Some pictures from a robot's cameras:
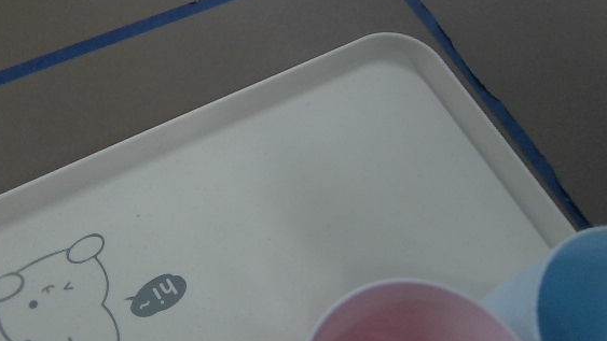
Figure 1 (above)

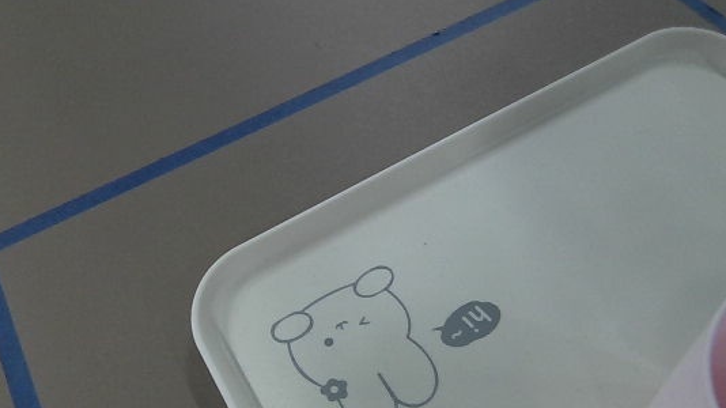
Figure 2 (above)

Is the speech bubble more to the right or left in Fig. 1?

left

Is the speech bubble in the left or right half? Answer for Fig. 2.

right

